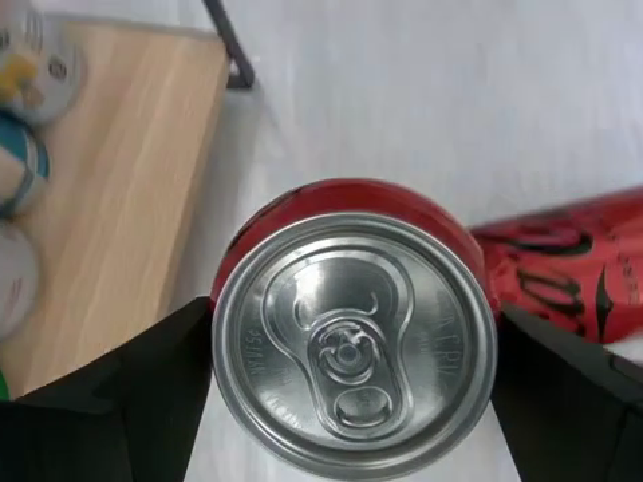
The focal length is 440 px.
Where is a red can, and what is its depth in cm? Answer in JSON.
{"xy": [598, 263], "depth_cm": 16.5}
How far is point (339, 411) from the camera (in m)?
0.078
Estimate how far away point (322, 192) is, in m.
0.085
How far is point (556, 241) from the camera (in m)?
0.175
